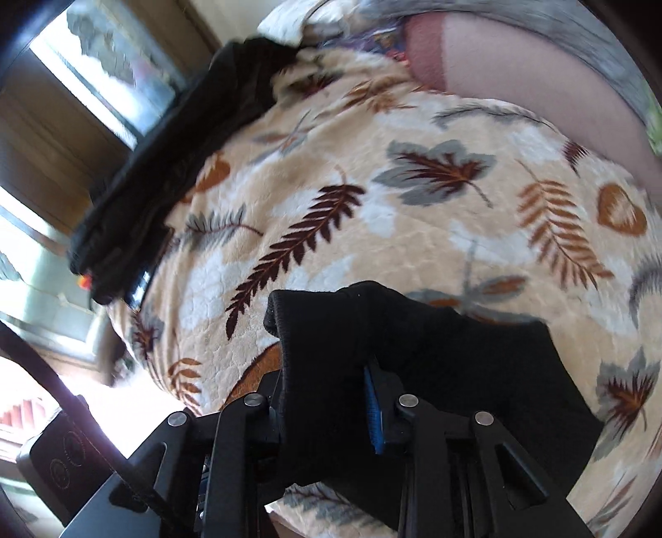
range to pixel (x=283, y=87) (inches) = 17.0
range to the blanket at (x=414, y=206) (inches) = 10.2
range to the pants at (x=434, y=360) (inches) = 6.0
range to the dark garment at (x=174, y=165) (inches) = 14.9
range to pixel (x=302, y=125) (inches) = 14.4
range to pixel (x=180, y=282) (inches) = 12.2
